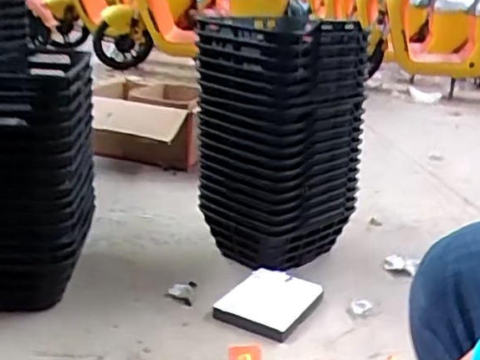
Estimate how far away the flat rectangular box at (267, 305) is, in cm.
113.5
